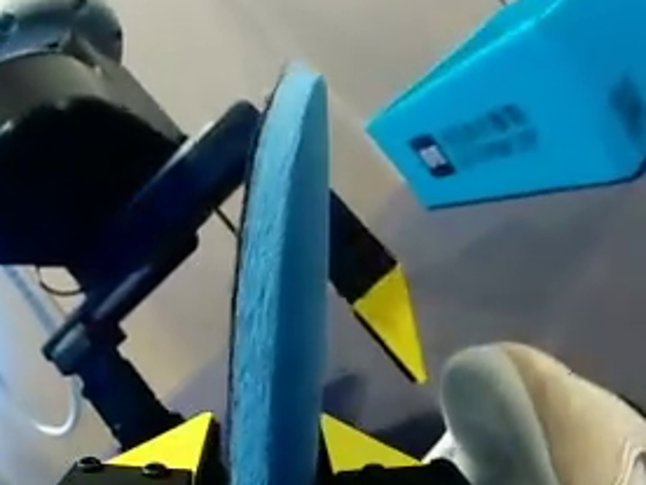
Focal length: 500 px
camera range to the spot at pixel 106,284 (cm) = 17
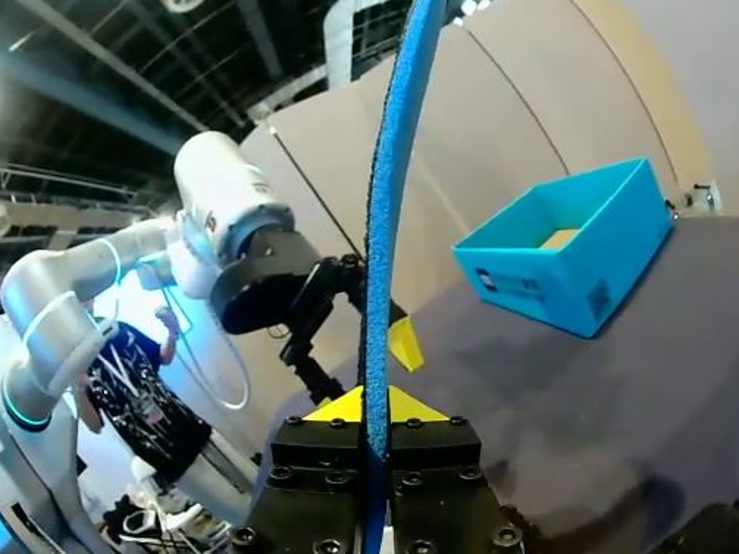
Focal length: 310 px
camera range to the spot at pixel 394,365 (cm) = 69
